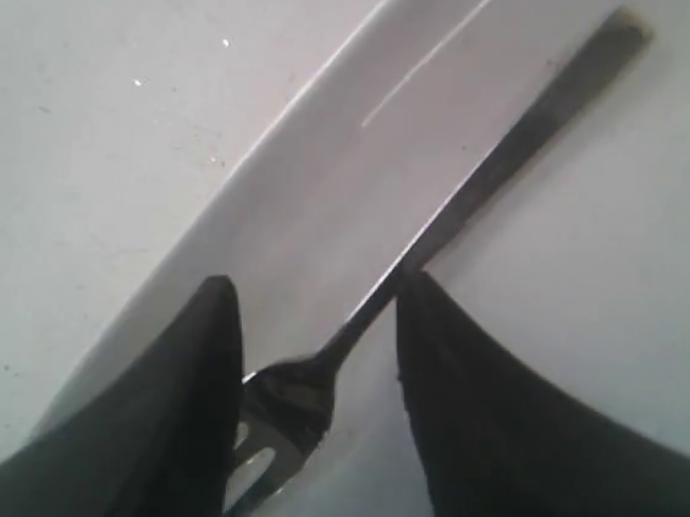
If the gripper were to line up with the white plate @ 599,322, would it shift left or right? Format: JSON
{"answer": "right"}
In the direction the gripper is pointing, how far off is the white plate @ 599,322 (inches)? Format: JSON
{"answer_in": 0.9}
